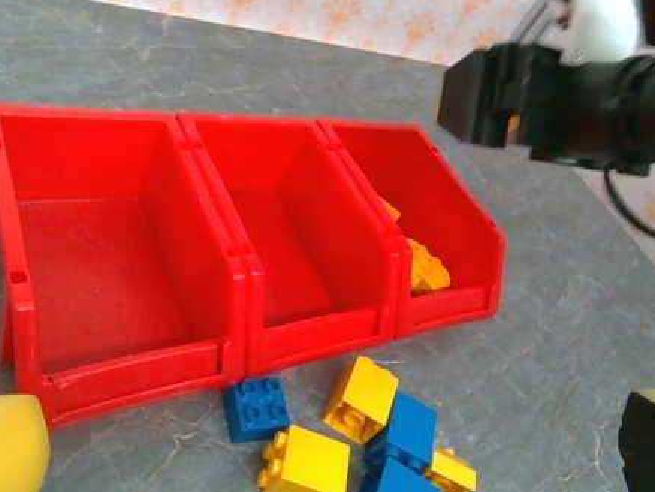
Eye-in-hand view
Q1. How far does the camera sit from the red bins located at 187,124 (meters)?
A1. About 0.39 m.

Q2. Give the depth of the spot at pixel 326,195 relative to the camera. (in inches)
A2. Roughly 18 in.

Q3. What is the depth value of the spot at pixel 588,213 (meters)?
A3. It's roughly 0.77 m from the lens.

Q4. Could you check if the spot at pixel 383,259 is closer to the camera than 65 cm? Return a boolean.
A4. True

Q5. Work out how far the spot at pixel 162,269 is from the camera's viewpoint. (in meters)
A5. About 0.41 m from the camera.

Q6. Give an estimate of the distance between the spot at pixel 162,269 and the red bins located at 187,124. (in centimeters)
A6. Looks like 10 cm.

